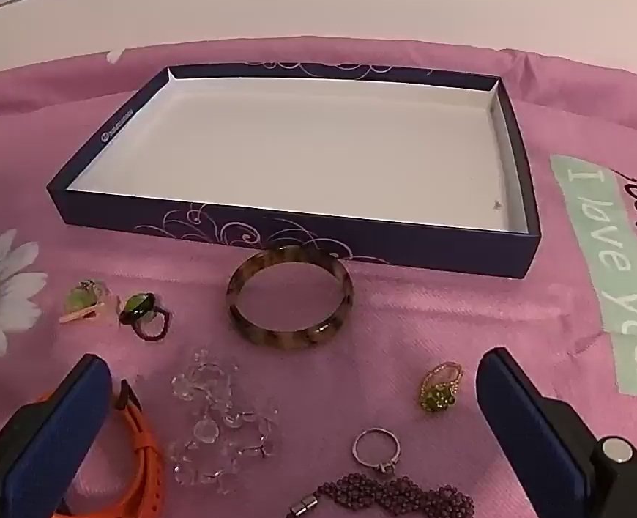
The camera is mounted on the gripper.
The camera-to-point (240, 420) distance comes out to 17.4cm.
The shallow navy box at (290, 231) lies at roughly 23.2cm from the camera.
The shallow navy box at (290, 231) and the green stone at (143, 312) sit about 8.5cm from each other.
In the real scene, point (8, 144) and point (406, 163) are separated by 39.6cm, point to point.
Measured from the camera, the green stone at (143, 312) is 20.9cm away.
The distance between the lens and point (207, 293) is 22.7cm.
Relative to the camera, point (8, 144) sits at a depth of 37.8cm.
